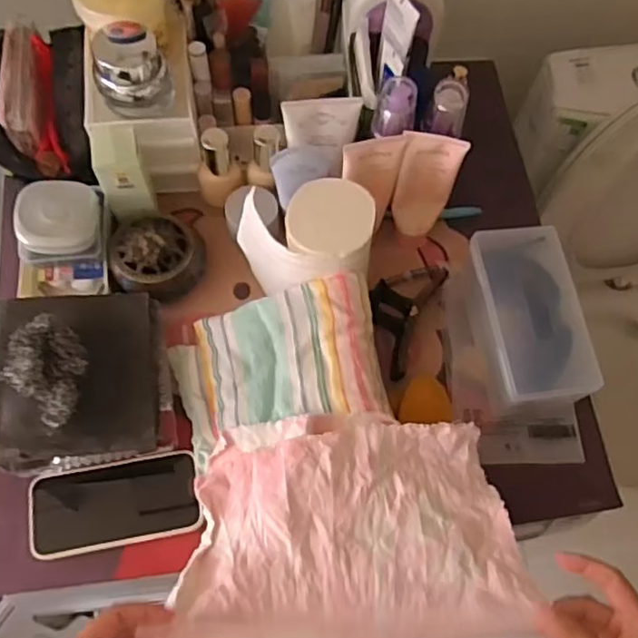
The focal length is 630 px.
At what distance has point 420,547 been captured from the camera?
0.471 meters

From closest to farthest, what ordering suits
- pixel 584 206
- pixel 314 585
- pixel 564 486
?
1. pixel 314 585
2. pixel 564 486
3. pixel 584 206

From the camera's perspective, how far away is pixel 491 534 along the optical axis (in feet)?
1.574

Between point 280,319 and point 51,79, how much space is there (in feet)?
1.095

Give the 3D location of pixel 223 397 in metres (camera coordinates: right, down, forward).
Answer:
(-0.085, 0.071, 0.567)

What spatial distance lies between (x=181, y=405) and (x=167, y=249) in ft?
0.497

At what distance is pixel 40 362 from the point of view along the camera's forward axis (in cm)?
52.9

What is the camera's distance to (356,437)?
0.519m

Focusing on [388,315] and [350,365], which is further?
[388,315]

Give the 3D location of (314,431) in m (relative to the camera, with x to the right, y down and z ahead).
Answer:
(-0.004, 0.096, 0.526)

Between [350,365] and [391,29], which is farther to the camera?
[391,29]

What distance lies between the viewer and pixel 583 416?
613 millimetres

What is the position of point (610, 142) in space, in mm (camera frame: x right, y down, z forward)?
(407, -244, 878)

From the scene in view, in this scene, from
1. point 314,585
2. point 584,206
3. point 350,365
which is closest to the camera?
point 314,585

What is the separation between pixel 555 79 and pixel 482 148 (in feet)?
0.726

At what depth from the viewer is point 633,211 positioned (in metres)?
0.984

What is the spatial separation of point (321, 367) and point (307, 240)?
0.365 ft

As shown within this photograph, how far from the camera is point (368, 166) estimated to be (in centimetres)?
59.0

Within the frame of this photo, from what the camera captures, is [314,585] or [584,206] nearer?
[314,585]

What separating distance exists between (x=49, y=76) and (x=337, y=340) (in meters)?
0.391

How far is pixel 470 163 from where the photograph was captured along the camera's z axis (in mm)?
796

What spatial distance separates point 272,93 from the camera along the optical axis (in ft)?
2.299

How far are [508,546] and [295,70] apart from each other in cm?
52.0
